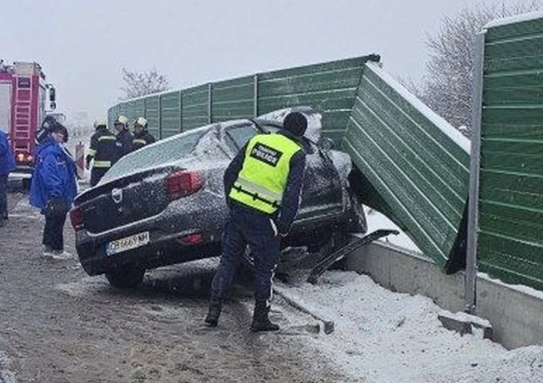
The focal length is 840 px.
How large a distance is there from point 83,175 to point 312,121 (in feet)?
52.4

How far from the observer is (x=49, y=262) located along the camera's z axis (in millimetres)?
10000

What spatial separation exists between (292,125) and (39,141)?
5.80 meters

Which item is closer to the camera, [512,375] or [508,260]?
[512,375]

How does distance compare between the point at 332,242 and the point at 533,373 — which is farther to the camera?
the point at 332,242

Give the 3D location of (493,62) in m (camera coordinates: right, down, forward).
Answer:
(1.66, -0.97, 6.27)

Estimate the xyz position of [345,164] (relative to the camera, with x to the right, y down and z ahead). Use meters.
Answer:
(0.79, -0.29, 9.03)

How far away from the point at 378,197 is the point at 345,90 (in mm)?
1764

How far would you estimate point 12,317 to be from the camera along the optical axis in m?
6.80

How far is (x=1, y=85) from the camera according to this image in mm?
20516

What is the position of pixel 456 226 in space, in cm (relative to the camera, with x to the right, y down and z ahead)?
(147, 28, 667)

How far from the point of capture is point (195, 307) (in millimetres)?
7559

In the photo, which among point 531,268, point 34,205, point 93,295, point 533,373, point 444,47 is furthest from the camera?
point 444,47

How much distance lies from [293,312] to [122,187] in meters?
2.00

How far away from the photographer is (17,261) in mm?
9938

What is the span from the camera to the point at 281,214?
632 cm

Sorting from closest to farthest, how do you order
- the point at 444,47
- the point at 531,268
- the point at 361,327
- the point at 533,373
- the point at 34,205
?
the point at 533,373, the point at 531,268, the point at 361,327, the point at 34,205, the point at 444,47

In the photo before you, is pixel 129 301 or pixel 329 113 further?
pixel 329 113

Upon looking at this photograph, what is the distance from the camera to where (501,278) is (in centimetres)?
597

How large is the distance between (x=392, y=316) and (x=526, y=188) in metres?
1.71

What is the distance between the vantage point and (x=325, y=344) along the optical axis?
20.3 feet

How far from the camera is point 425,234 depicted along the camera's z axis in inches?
287

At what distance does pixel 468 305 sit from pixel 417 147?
201cm
